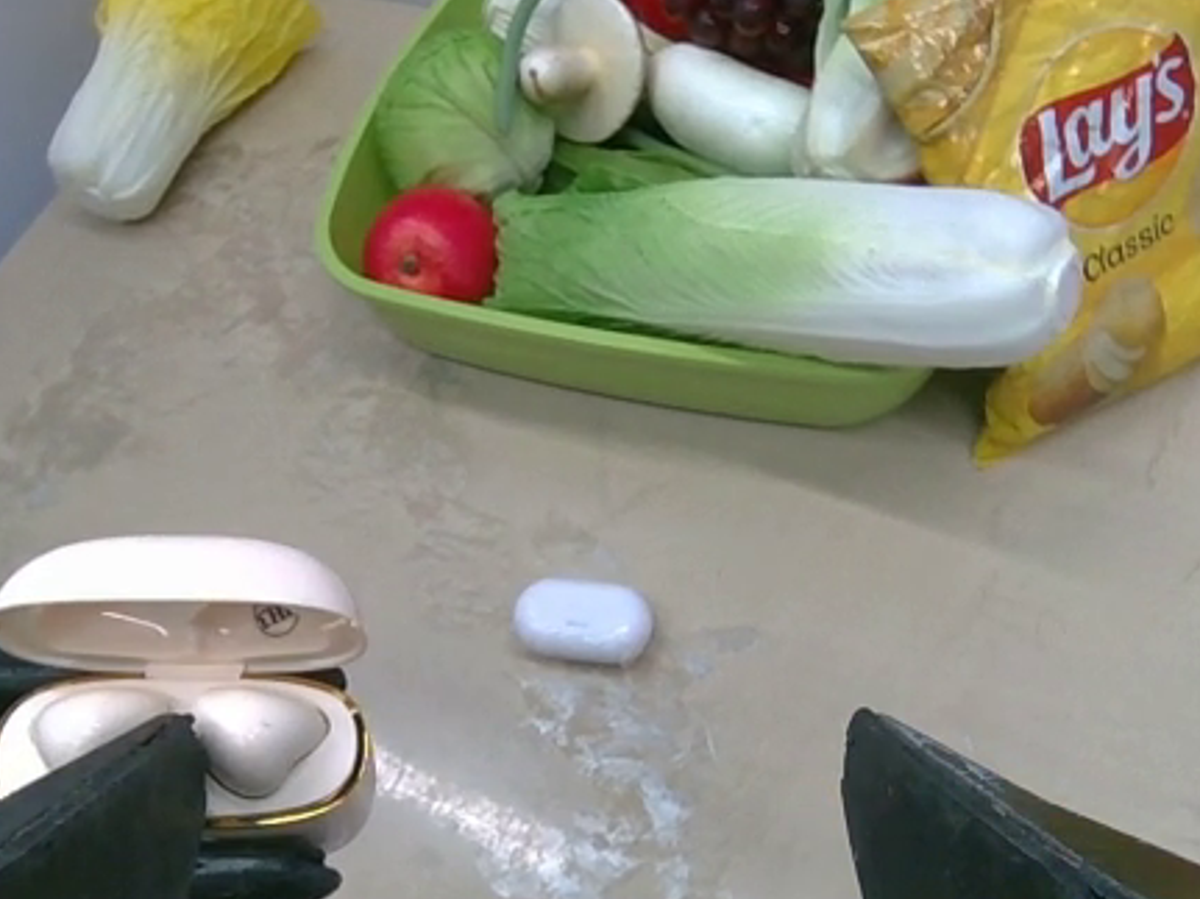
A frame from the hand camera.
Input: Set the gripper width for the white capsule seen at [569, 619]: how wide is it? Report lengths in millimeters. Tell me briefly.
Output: Just about 37 millimetres.
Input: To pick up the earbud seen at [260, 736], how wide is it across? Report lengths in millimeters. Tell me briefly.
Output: I'd estimate 16 millimetres.
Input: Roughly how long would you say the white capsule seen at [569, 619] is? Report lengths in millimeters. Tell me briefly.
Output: Roughly 65 millimetres at its longest.
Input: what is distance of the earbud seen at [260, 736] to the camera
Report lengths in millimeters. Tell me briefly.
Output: Its depth is about 150 millimetres.
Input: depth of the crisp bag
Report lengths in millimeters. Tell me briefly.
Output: Approximately 456 millimetres.
